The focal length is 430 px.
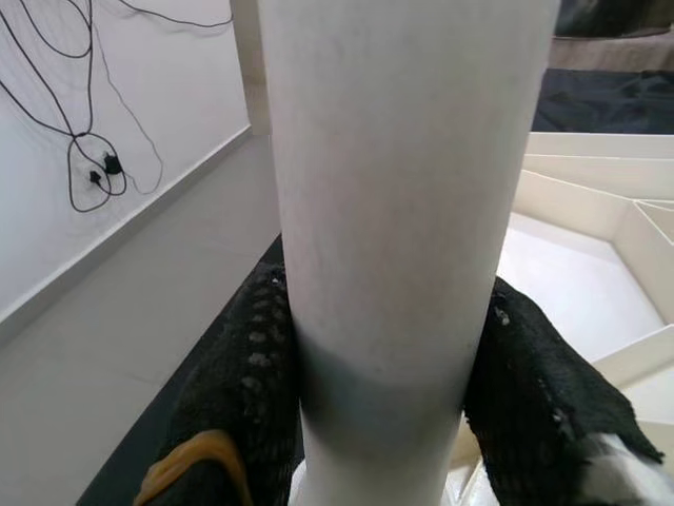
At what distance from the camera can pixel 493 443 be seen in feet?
0.23

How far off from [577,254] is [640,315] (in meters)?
0.06

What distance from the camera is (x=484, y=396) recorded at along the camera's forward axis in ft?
0.24

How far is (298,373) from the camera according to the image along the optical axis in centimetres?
7.7

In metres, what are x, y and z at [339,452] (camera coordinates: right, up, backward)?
(0.000, -0.039, -0.082)

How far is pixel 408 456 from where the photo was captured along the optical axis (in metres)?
0.08

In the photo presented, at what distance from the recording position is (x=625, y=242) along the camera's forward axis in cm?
29.6

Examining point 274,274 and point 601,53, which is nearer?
point 274,274

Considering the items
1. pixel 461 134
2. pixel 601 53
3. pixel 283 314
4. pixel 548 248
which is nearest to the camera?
pixel 461 134

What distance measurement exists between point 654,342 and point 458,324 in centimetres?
20.8

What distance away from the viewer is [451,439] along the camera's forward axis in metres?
0.09

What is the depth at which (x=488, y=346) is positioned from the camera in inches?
2.88

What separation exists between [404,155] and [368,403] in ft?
0.14

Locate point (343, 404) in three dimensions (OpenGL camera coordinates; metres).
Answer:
(0.001, -0.027, -0.073)

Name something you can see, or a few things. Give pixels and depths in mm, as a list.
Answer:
- leg [400, 211]: 54 mm

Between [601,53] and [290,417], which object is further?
[601,53]

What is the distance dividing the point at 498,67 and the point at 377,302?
33 millimetres

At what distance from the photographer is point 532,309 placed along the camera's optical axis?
0.07 meters
